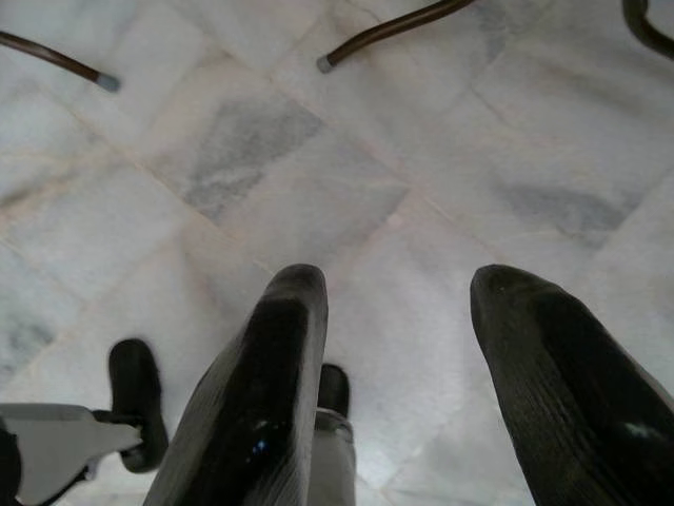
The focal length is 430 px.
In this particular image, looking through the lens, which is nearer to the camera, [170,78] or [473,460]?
[473,460]

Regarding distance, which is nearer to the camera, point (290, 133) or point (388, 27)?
point (388, 27)

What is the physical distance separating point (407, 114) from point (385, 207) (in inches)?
6.43

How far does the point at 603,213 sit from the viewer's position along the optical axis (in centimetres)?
66.6

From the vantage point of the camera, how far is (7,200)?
72.2 cm

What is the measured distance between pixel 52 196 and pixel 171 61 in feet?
1.017

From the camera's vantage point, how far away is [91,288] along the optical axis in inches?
27.10

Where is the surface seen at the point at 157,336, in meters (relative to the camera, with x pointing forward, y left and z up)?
(0.670, 0.284, -0.136)

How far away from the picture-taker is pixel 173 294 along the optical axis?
0.679m

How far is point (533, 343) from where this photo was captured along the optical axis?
68mm

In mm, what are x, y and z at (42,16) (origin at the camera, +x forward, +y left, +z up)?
(784, 546, 435)

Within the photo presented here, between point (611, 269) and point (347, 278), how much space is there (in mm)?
408

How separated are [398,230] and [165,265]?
379mm

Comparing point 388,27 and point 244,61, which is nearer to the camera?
point 388,27

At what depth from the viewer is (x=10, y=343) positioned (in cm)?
68.4

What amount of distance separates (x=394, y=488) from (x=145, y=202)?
1.949 feet

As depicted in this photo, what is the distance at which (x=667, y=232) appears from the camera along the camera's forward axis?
656 mm

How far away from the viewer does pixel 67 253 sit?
27.57 inches

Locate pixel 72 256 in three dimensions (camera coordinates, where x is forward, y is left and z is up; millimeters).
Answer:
(699, 439, -10)

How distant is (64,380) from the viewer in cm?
66.9

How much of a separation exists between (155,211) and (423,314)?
1.533ft
